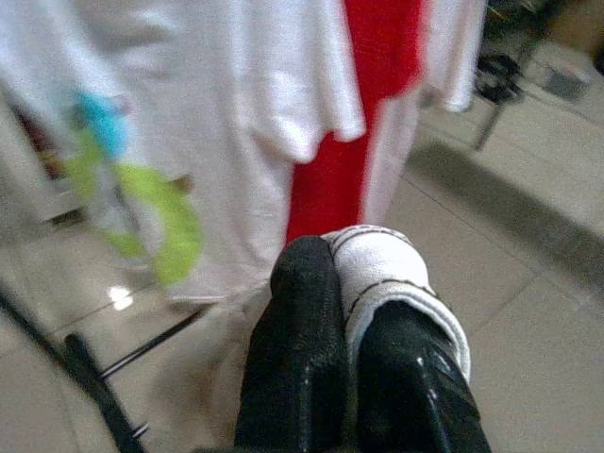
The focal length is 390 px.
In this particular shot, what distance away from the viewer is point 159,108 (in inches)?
16.87

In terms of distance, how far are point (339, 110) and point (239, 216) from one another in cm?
21.6

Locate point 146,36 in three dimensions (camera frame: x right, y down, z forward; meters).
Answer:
(-0.153, -0.184, 0.367)

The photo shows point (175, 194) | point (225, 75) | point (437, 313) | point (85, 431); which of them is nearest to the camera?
point (437, 313)

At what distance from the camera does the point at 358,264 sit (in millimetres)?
77

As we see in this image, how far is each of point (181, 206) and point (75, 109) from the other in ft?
0.554

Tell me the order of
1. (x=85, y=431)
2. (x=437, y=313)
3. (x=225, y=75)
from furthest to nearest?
(x=85, y=431) → (x=225, y=75) → (x=437, y=313)

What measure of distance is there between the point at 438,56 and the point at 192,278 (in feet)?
1.623

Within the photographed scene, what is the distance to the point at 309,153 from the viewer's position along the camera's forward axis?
1.357 feet

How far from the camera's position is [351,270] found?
7.6cm

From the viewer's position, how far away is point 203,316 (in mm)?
872

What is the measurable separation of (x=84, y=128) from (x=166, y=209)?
13.9 cm

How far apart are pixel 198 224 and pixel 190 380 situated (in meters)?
0.400

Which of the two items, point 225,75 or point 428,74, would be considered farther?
point 428,74

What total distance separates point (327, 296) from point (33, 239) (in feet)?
3.796

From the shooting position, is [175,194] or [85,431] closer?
[175,194]

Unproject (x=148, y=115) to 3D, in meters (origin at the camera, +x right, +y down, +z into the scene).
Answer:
(-0.178, -0.126, 0.433)

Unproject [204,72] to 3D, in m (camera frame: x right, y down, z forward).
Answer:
(-0.104, -0.158, 0.390)

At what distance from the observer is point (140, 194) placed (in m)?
0.499

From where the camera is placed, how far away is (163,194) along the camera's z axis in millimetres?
505

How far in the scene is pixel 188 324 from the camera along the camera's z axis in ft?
2.809

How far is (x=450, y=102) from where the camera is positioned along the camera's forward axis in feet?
1.856

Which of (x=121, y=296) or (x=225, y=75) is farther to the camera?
(x=121, y=296)
